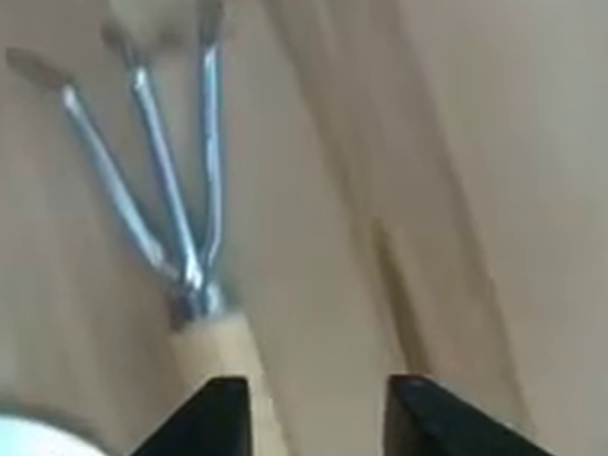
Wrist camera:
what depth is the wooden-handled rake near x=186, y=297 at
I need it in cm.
Roughly 21.0 cm.
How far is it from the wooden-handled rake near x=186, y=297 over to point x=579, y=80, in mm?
94 mm
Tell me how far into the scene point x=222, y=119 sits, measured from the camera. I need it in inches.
Around 8.2 in.
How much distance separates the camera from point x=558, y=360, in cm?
Maybe 21.1 cm.
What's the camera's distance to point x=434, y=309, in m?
I'd say 0.211 m.
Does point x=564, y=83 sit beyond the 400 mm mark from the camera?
No.
